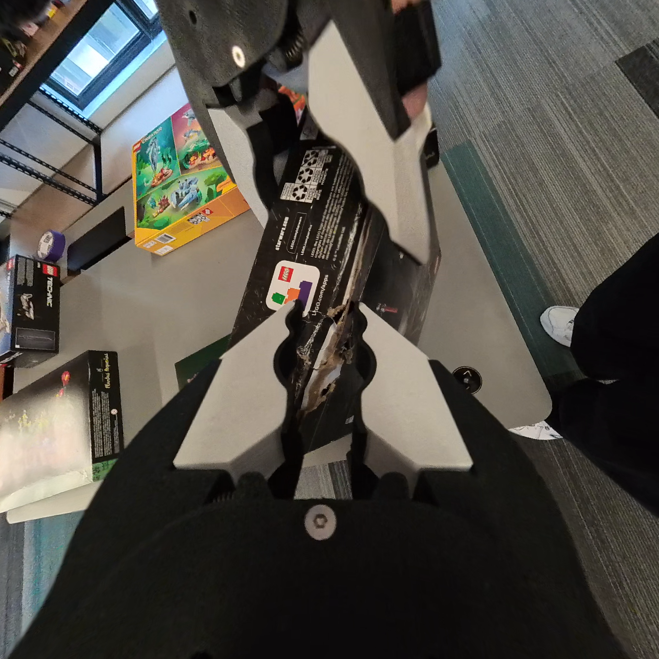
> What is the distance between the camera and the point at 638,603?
71.3 cm
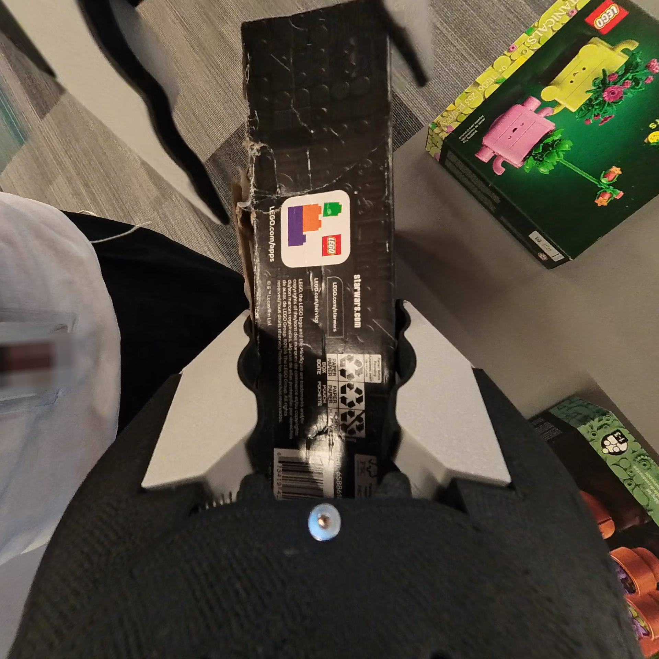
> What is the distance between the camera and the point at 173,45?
127.5 cm
